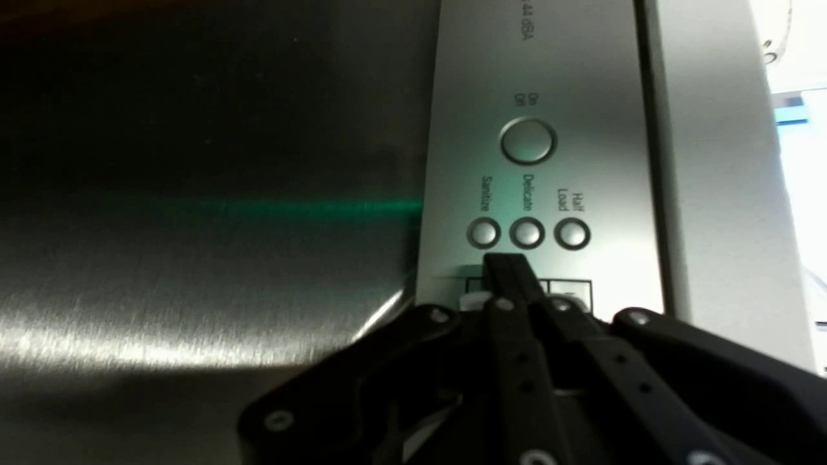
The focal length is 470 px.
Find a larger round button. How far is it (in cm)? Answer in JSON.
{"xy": [530, 141], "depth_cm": 19.8}
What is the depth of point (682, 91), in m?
0.200
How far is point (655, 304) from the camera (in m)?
0.170
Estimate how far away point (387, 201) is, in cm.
21.5
